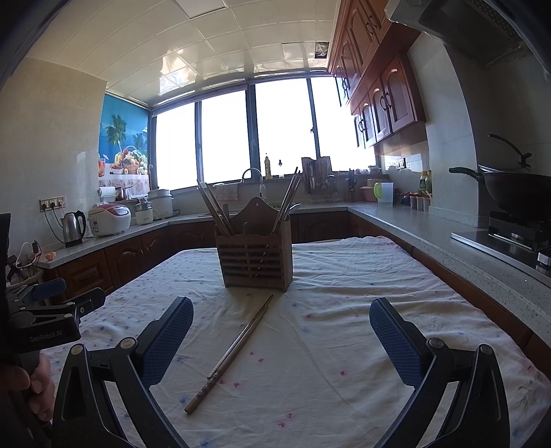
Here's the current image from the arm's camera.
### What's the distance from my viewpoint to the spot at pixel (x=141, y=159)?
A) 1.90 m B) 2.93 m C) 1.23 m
A

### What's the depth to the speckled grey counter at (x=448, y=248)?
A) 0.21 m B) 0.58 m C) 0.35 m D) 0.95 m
C

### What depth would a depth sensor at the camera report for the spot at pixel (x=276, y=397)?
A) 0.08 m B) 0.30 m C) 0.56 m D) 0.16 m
D

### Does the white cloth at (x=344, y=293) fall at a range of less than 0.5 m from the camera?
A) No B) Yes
B

